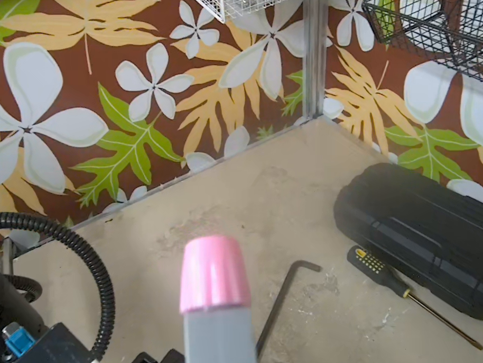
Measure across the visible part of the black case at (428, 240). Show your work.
True size ≈ 14.1 cm
Opposite edges: (408, 276), (456, 193)
Size in the image = √((456 - 408)² + (276 - 193)²) = 96 px
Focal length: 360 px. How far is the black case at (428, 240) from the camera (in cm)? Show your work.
Distance = focal length · true size / size in the image = 360 · 14.1 / 96 = 52.9 cm
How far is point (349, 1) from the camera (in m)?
0.678
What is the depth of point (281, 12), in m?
0.729
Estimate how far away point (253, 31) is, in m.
0.721
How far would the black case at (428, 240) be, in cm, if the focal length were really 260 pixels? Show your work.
Distance = focal length · true size / size in the image = 260 · 14.1 / 96 = 38.2 cm
